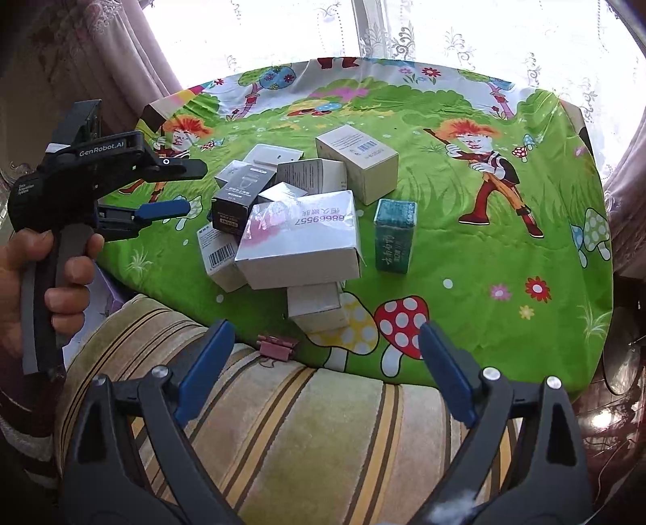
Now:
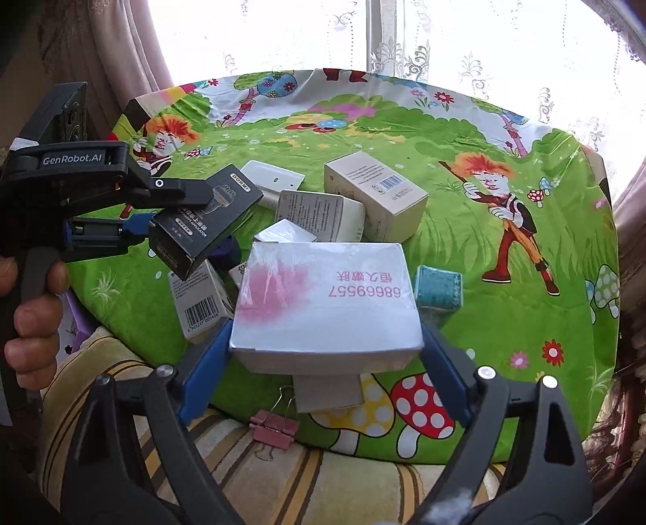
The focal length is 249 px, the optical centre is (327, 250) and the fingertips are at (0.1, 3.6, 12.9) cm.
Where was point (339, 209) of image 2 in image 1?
[320, 169]
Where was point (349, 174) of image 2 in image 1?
[333, 143]
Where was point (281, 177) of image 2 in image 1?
[283, 154]
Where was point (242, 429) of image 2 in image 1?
[252, 349]
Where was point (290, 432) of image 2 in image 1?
[288, 344]
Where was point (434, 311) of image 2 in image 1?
[391, 229]
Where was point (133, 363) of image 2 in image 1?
[162, 310]
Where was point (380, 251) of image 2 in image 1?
[336, 195]
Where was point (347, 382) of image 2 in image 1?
[327, 291]
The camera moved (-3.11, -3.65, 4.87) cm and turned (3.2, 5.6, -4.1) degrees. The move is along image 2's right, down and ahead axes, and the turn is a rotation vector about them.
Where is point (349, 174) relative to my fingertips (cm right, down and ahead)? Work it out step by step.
In image 1: (333, 143)
Lens distortion: small
Without the rotation = (333, 143) rotated by (-3.2, -5.6, 4.1) degrees = (316, 159)
Disparity in x = 316 − 349 = -33 px
Pixels from centre = 316 − 327 = -11 px
Depth = (focal length × move right − pixels from centre × move ahead) / disparity = (249 × (-3.11) − (-11) × 4.87) / (-33) = (-774.39 − (-53.57)) / (-33) = -720.82 / (-33) = 21.8 cm
Right of the camera ≈ 2.0 cm
Down from the camera ≈ -6.9 cm
From the fingertips = (right, down, depth) − fingertips = (2.0, -6.9, 21.8) − (0.1, 3.6, 12.9) = (1.9, -10.5, 8.9) cm
Is that point where the fingertips would close? no
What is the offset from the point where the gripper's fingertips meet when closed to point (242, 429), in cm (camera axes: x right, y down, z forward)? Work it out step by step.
In image 1: (252, 349)
Lens distortion: too large to triangulate
Depth ≈ 13.7 cm
Right of the camera ≈ -6.1 cm
Down from the camera ≈ 12.9 cm
From the fingertips = (right, down, depth) − fingertips = (-6.1, 12.9, 13.7) − (0.1, 3.6, 12.9) = (-6.2, 9.3, 0.8) cm
Is that point where the fingertips would close? no
